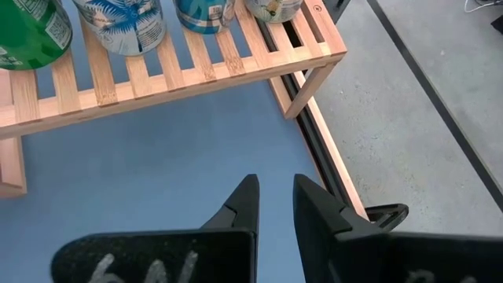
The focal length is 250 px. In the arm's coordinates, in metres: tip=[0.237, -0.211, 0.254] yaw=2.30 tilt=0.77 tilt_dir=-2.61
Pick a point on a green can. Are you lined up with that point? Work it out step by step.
Green can: pixel (35, 34)
Spot straight below the gripper: (227, 228)
Gap right in the picture ≈ -0.152 m
Gap up in the picture ≈ 0.105 m
Picture right, in the arm's axes = (cos(yaw), sin(yaw)) = (cos(2.30), sin(2.30)) = (-0.666, 0.746)
Picture up, in the arm's axes = (-sin(yaw), cos(yaw)) = (-0.746, -0.666)
Move = gap right * picture right + gap up * picture up = -0.152 * (-0.666, 0.746) + 0.105 * (-0.746, -0.666) = (0.023, -0.183) m
Goal = tip + move = (0.237, -0.211) + (0.023, -0.183) = (0.260, -0.394) m
Distance to move = sqrt(0.023^2 + (-0.183)^2) = 0.184 m
Lined up (within 0.02 m)? 0.184 >= 0.02, so no
